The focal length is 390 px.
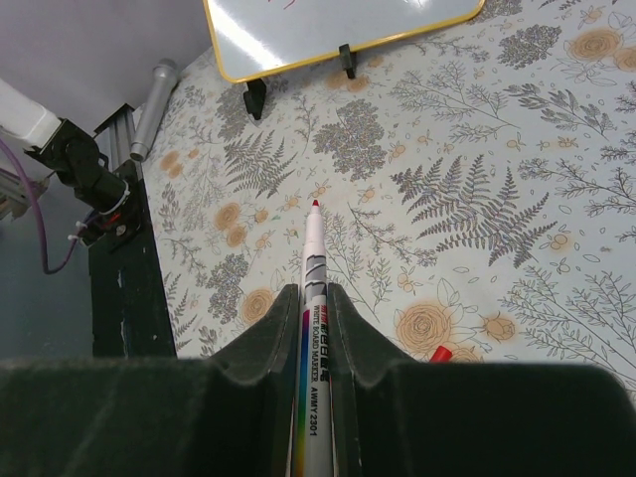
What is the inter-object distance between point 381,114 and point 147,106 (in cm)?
47.1

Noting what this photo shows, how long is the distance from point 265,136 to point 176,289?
23.6cm

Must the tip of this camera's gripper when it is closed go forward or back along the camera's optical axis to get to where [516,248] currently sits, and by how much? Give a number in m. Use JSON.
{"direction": "forward", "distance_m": 0.158}

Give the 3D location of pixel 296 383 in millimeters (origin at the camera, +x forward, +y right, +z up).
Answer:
(109, -6, -39)

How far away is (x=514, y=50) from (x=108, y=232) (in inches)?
23.70

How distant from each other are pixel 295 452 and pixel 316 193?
0.361m

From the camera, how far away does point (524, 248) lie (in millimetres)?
304

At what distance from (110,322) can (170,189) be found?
20.9 centimetres

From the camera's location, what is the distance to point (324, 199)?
0.430m

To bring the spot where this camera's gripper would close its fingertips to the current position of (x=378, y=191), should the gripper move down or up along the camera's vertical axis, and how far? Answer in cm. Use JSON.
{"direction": "up", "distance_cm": 7.2}

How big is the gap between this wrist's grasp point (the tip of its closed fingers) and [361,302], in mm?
206

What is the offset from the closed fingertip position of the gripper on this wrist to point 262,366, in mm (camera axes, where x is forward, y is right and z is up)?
(-73, -9, -5)

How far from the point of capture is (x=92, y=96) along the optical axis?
2.605ft

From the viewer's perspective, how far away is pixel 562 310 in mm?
271

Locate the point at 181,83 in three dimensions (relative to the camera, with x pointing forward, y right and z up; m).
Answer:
(0.764, -0.270, 0.313)

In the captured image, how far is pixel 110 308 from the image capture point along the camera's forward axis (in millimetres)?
519

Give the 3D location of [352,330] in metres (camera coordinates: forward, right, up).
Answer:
(0.100, 0.009, -0.022)

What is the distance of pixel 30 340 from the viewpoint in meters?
0.576

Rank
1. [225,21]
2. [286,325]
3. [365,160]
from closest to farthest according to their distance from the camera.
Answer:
1. [286,325]
2. [365,160]
3. [225,21]

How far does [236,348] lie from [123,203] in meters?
0.609

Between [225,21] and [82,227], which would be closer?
[225,21]

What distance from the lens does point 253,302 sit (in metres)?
0.407

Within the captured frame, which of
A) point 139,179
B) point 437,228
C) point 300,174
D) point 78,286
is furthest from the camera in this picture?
point 139,179

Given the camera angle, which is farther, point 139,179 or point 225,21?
point 139,179

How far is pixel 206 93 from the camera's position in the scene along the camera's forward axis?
27.20 inches

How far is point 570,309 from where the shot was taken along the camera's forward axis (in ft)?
0.883

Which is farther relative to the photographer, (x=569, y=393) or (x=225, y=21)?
(x=225, y=21)
